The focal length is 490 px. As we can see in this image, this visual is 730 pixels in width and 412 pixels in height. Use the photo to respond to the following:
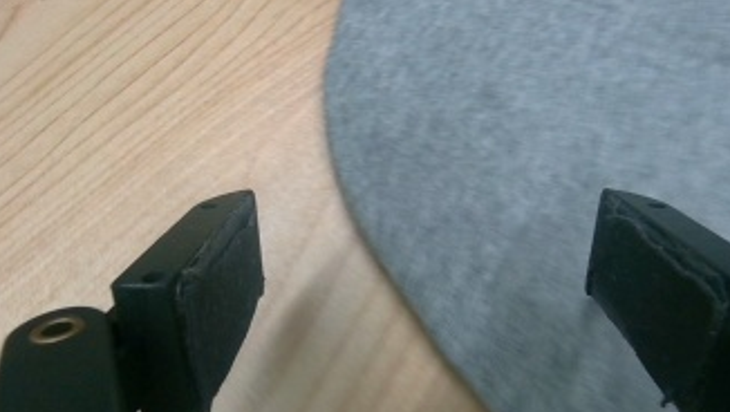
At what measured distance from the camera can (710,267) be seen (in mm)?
65

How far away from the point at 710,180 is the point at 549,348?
0.07m

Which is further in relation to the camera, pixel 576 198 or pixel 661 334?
pixel 576 198

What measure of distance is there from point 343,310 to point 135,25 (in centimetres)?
11.2

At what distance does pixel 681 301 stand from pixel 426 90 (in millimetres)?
90

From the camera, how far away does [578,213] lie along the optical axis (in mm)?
121

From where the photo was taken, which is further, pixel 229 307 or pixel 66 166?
pixel 66 166

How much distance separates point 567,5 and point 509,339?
10.9 cm

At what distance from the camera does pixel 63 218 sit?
0.422ft

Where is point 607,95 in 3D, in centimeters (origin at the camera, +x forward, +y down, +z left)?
(14.2, -3.3, -7.2)

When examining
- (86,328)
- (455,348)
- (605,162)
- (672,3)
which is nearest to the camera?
(86,328)

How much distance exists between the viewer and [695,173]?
129 millimetres

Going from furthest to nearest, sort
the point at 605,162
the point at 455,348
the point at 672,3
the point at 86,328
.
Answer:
the point at 672,3 → the point at 605,162 → the point at 455,348 → the point at 86,328

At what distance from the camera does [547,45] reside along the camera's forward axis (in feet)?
0.48

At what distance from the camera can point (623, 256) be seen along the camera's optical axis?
8.5cm

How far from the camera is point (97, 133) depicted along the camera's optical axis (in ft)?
0.46

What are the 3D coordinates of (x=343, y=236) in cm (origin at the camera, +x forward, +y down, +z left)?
(12.5, 0.8, 0.5)

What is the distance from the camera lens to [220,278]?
8.3 cm

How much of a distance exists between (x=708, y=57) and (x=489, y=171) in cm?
8.4

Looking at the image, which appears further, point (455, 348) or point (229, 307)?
point (455, 348)

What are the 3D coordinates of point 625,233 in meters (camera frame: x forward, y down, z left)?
(0.085, 0.005, -0.047)

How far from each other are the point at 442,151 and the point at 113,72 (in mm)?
100

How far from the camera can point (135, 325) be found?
0.226 ft
